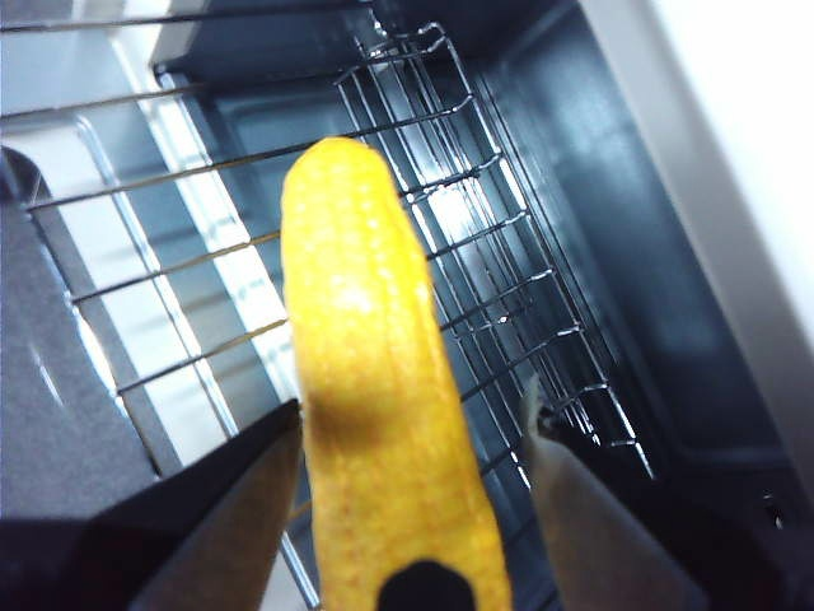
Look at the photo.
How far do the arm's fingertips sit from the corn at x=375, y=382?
roughly 0.016m

